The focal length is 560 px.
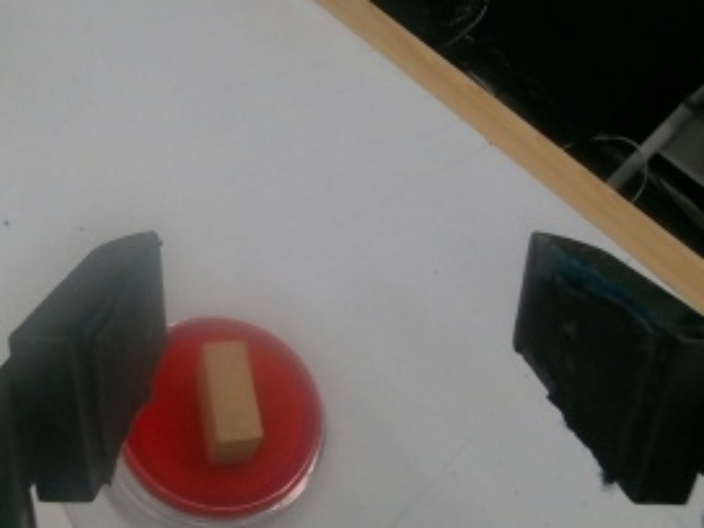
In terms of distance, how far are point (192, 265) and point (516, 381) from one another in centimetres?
16.3

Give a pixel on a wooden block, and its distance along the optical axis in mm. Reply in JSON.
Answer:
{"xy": [226, 402], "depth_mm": 177}

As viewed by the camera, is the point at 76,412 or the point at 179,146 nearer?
the point at 76,412

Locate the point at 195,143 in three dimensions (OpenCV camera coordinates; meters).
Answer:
(-0.087, -0.067, 0.302)

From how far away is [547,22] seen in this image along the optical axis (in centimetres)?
177.0

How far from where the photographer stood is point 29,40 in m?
0.31

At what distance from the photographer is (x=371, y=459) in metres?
0.23

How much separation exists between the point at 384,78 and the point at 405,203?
13.2cm

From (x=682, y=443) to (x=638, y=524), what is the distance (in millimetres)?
214

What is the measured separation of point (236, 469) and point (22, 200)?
0.510ft

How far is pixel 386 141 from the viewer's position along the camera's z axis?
1.207ft

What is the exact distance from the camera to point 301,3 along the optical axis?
0.45m

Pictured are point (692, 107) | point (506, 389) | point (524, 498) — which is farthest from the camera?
point (692, 107)

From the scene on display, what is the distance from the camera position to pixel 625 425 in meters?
0.08

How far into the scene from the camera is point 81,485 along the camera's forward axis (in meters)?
0.07

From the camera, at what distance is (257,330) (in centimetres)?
22.5

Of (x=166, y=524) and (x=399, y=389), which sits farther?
(x=399, y=389)

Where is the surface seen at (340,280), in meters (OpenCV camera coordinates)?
(-0.006, 0.008, 0.278)
